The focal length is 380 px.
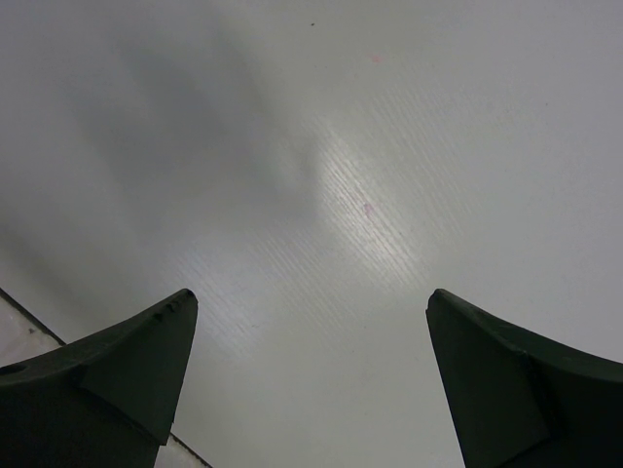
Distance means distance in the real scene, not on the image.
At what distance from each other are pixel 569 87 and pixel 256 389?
361 mm

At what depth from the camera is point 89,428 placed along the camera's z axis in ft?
0.25

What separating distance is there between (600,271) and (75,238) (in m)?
0.45

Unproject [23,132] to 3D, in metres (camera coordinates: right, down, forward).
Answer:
(-0.201, -0.072, 0.260)

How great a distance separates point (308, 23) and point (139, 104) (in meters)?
0.13

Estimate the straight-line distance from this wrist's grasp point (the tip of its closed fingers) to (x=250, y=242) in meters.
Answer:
0.16

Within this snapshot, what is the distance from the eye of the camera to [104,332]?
0.316 feet

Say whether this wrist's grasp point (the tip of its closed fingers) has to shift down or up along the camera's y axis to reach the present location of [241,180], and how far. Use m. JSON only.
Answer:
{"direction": "up", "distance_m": 0.065}

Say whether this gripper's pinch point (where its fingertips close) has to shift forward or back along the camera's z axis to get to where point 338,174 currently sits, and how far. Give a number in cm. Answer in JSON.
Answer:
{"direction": "forward", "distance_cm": 14.7}

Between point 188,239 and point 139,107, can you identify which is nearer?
point 139,107

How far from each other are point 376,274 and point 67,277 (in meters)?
0.24

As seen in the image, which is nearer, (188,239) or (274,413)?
(188,239)

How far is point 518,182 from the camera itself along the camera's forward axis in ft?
1.03

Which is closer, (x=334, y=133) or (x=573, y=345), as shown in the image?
(x=334, y=133)

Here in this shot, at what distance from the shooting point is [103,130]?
26.6cm

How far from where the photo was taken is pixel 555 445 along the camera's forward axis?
70 millimetres

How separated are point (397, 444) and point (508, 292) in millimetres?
185

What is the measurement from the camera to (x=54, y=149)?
10.47 inches

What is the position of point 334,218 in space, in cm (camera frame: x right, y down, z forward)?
(1.4, -1.4, 30.5)

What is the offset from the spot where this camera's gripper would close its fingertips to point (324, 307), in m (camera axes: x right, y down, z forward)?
(0.009, 0.037, 0.177)

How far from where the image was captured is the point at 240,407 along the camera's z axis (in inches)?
13.55

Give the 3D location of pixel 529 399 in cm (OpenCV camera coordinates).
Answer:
(4.4, 3.4, 7.9)

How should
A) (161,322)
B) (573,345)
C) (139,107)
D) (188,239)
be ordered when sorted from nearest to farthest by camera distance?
(161,322), (139,107), (188,239), (573,345)

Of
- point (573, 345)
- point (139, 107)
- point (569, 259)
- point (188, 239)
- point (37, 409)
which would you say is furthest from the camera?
point (573, 345)

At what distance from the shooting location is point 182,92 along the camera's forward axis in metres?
0.27

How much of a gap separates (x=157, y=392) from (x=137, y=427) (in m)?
0.01

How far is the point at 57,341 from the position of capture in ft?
1.00
